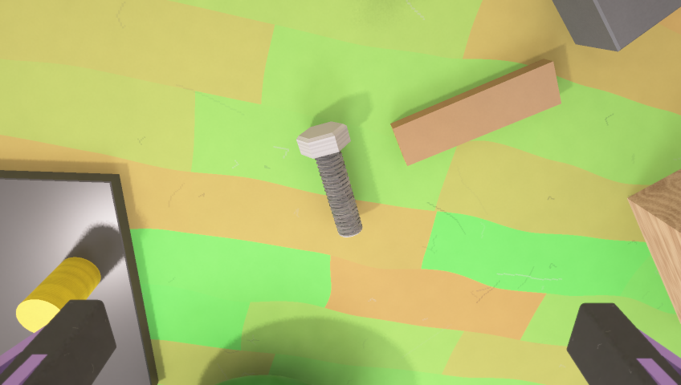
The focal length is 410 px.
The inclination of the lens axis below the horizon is 65°.
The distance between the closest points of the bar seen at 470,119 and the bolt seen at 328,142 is 1.8 centimetres.
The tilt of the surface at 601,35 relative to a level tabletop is 90°.
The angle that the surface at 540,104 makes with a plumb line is 90°.
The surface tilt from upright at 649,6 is 90°.
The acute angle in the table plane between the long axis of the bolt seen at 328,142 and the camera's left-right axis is 75°.
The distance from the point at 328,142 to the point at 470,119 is 6.1 centimetres.
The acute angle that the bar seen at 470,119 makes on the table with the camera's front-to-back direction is 71°.
